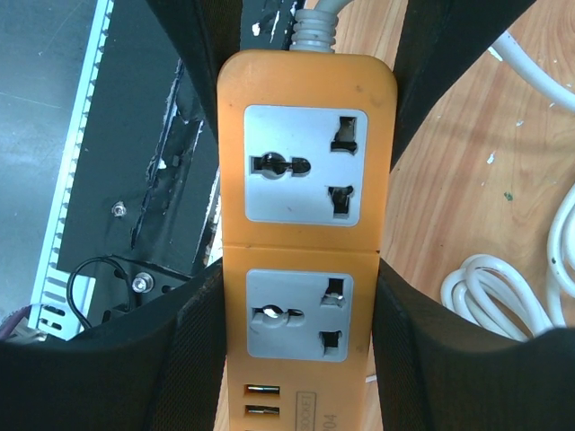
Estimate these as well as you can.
Tell me: the point at (x=520, y=185) or the point at (x=184, y=408), which is nearer the camera? -> The point at (x=184, y=408)
Tell me how far into the scene the point at (x=37, y=89) sits, measured from the camera. -> 10.8 in
How far is the point at (x=343, y=95) from me, looking through this camera? -> 3.9 in
how far away is the point at (x=19, y=203) from the camera in this shot -> 11.2 in
depth from camera for the point at (x=42, y=197) -> 11.0 in
distance camera the point at (x=280, y=63) -> 3.9 in
Straight-line distance, the point at (x=280, y=63) to the point at (x=520, y=185)? -> 7.4 in
How far from the point at (x=37, y=89) is the point at (x=343, y=95)? -> 10.2 in
